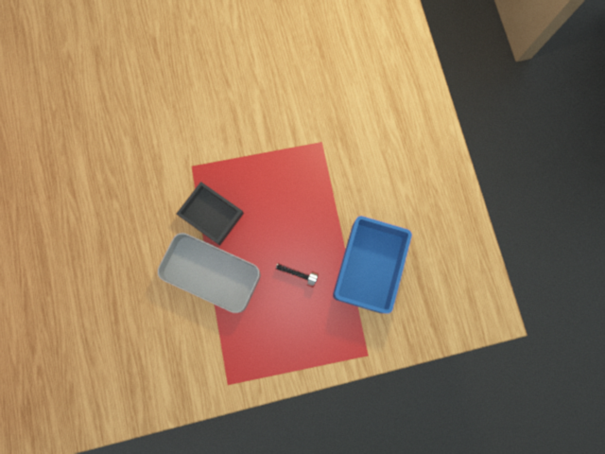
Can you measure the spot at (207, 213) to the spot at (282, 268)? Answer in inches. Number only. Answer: 7.6
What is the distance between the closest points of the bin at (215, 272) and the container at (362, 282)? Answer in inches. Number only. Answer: 5.9
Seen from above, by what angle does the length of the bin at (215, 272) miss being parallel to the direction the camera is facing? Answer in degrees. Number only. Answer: 70
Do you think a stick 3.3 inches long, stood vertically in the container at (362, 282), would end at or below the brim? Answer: no
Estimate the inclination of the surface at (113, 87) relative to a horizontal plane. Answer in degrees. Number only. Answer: 0
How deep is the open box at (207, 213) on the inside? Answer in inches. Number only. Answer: 0.9
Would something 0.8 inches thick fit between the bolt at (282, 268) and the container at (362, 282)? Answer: yes
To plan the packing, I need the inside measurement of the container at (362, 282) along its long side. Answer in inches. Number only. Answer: 6.1
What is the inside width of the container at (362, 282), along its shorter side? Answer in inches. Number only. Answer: 3.9
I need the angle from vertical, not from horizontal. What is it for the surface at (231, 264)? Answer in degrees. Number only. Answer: 89
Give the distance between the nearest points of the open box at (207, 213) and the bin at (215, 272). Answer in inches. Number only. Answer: 0.3
